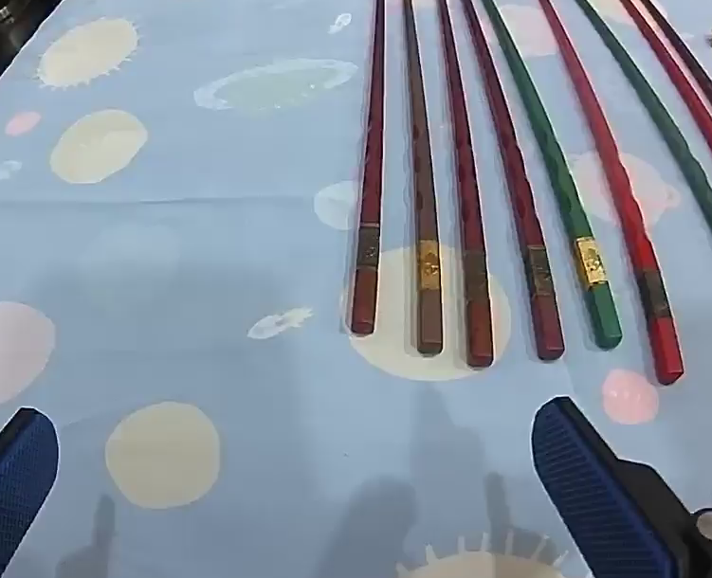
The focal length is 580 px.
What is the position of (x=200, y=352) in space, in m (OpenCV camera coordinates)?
(-0.049, 0.021, 0.181)

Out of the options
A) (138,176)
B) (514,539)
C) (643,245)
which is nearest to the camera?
(514,539)

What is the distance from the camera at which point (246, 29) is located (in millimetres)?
286

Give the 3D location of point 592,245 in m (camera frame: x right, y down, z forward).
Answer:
(0.083, -0.014, 0.192)

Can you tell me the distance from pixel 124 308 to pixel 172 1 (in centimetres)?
22.4

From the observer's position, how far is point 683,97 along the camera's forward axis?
9.52 inches

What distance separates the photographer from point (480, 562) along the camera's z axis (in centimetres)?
14.1

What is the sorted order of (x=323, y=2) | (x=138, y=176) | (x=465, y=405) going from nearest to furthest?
(x=465, y=405) < (x=138, y=176) < (x=323, y=2)

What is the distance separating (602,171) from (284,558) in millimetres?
181

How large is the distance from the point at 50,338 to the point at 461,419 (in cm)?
14.0

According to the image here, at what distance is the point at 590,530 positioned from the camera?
0.093m

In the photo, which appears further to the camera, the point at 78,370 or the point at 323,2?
the point at 323,2

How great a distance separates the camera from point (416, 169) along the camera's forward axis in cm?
22.1

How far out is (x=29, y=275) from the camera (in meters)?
0.201

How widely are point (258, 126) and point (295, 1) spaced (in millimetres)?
111

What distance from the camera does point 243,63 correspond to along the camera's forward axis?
0.268m

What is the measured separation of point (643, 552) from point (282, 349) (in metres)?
0.128

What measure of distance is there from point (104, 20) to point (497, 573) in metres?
0.353

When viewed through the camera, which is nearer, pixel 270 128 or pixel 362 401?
pixel 362 401

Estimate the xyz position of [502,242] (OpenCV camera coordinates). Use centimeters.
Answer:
(5.2, -1.6, 20.1)

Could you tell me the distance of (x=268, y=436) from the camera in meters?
0.164

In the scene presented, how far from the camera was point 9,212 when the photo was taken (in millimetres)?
220

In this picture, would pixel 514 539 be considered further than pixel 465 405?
No
